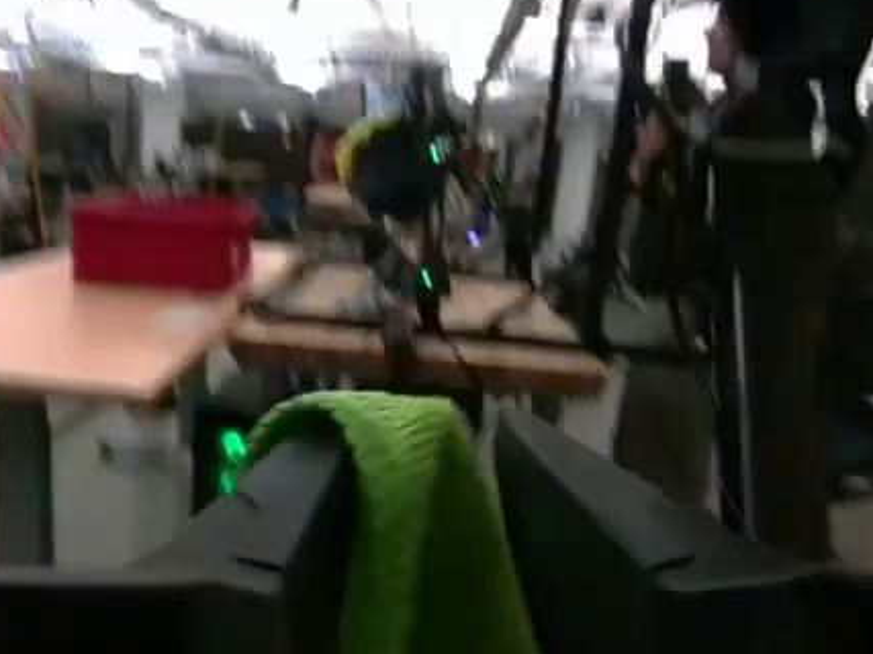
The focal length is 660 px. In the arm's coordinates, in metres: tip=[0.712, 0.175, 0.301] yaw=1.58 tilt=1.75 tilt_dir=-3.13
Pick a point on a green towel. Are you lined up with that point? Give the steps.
Green towel: pixel (434, 610)
Going straight down, the gripper lands at: (433, 441)
Gap right in the image ~ 0.001 m
Gap up in the image ~ -0.011 m
Image right, in the arm's axes = (cos(yaw), sin(yaw)) = (cos(1.58), sin(1.58)) = (-0.009, 1.000)
Image up, in the arm's axes = (-sin(yaw), cos(yaw)) = (-1.000, -0.009)
Move = gap right * image right + gap up * image up = 0.001 * (-0.009, 1.000) + (-0.011) * (-1.000, -0.009) = (0.011, 0.001) m
Target = tip + move = (0.712, 0.175) + (0.011, 0.001) = (0.723, 0.176) m
Distance to move = sqrt(0.011**2 + 0.001**2) = 0.011 m
Lined up (within 0.02 m)? 0.011 < 0.02, so yes
